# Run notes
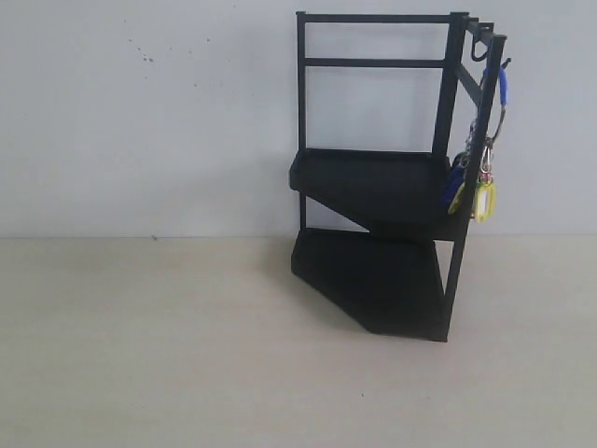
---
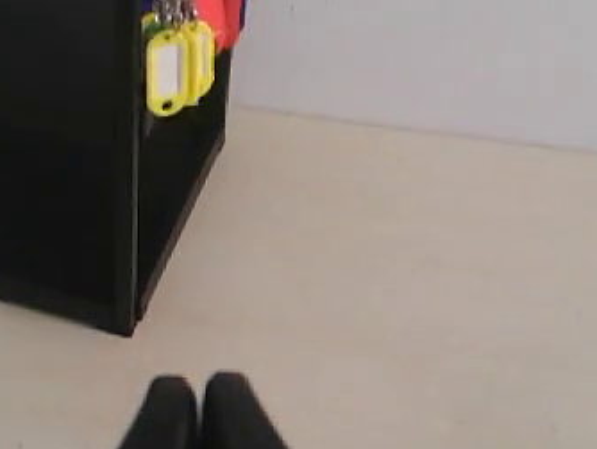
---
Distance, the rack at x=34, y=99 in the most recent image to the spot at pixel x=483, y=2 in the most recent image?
approximately 0.369 m

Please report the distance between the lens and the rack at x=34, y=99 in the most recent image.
approximately 0.440 m

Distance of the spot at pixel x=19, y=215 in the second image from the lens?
approximately 0.606 m

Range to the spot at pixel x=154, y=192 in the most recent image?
approximately 0.639 m

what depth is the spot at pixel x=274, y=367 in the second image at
approximately 0.557 m

